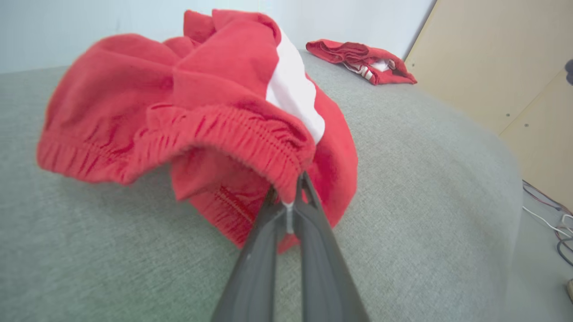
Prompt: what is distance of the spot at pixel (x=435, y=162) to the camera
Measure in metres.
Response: It's 0.260m away.

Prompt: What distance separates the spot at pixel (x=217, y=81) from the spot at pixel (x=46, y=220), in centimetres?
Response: Close to 10.6cm.

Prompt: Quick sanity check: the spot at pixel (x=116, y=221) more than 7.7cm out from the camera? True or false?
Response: True.

